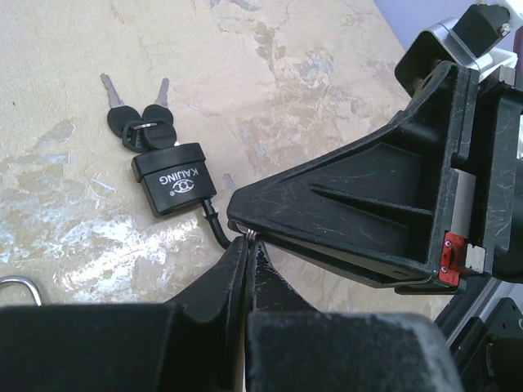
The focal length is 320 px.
A puck slides from the black padlock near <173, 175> horizontally toward the right border of the image. Will it go over the image's central vertical line?

yes

If each half of the frame held a separate inventory, which half's inventory, right or left, would contain the thin metal key near <120, 114>?

left

